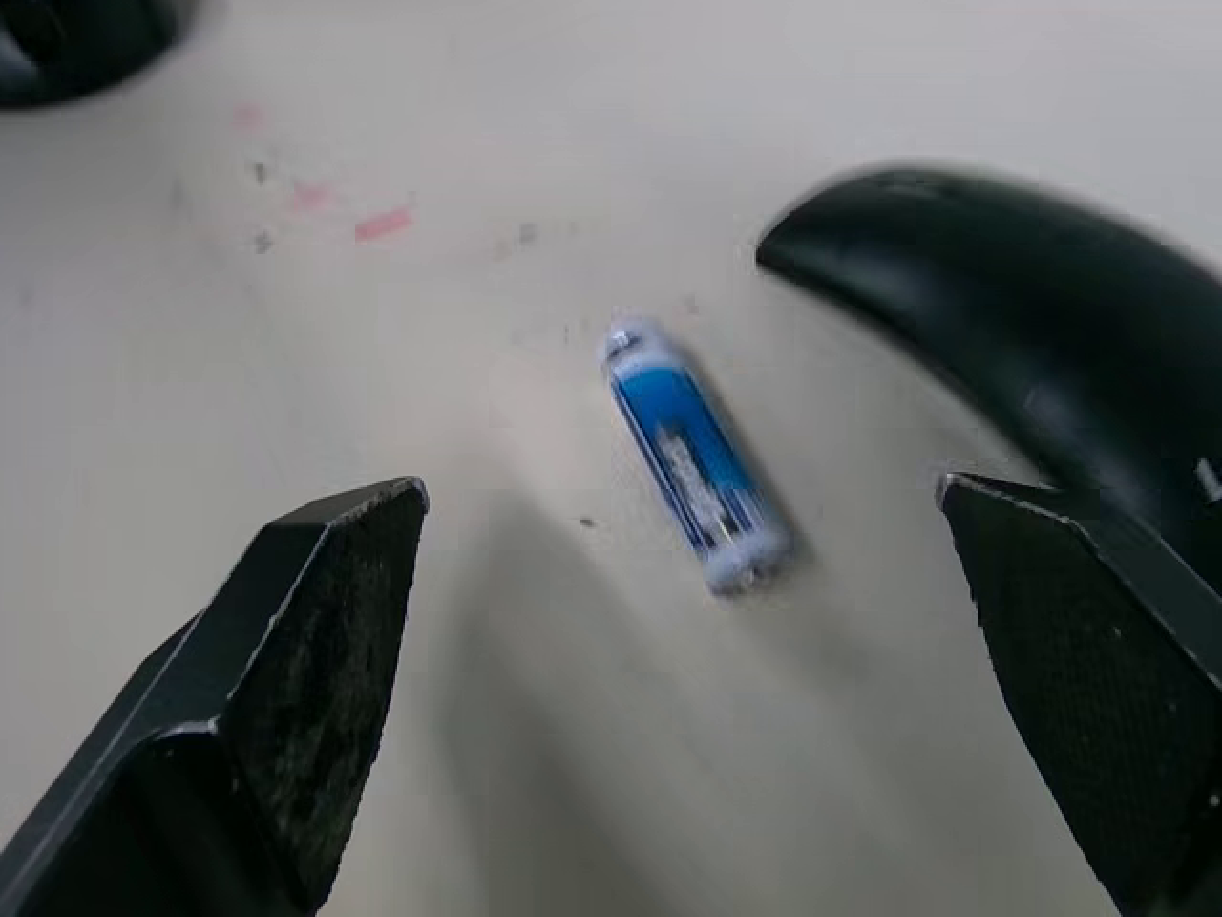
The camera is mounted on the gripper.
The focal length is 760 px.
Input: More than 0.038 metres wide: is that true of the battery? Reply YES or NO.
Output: NO.
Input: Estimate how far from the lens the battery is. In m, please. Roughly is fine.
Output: Approx. 0.12 metres.
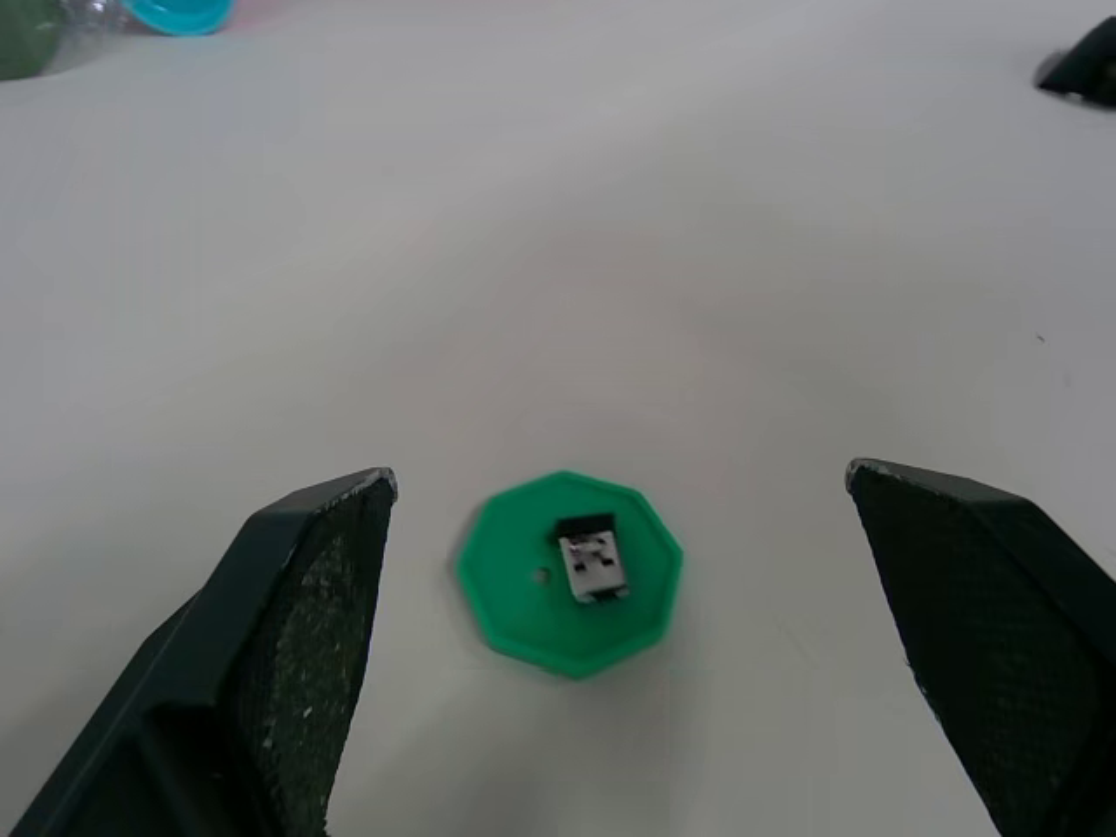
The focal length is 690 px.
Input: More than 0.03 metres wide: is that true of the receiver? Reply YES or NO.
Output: NO.
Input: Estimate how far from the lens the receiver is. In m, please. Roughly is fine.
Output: Approx. 0.16 metres.
